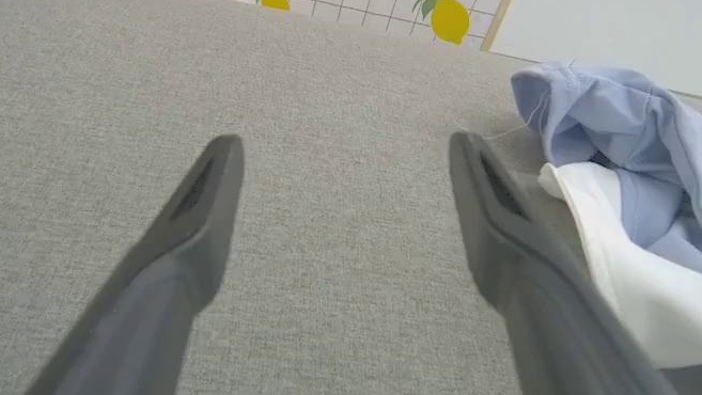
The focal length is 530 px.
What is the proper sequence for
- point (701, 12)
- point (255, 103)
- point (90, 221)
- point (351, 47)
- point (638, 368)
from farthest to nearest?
1. point (701, 12)
2. point (351, 47)
3. point (255, 103)
4. point (90, 221)
5. point (638, 368)

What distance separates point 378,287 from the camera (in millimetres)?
245

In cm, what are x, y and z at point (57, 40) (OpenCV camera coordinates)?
(-19.2, -10.2, 31.7)

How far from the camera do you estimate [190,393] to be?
0.636 feet

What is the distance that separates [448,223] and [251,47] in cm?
19.6

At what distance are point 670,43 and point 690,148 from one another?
1034mm

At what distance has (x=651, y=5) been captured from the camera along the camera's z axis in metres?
1.05

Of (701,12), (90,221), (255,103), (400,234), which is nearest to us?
(90,221)

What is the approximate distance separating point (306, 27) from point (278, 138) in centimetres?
17.1

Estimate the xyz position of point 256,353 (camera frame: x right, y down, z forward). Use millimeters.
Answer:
(-36, 59, 210)

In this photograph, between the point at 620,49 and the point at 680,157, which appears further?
the point at 620,49

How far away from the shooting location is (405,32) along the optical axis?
981mm

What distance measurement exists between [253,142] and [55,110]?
0.11 m

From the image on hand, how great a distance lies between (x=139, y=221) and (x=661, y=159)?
288 millimetres

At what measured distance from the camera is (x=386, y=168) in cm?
30.2

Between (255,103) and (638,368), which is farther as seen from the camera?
(255,103)

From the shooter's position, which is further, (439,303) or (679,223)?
(679,223)

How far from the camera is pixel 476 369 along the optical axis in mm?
231

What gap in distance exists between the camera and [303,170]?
0.928 feet

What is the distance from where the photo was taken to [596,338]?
71 mm

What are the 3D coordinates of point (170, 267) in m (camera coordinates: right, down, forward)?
(-0.028, 0.011, 0.082)

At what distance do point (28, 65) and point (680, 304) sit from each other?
13.87 inches

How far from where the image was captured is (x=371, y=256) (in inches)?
10.04
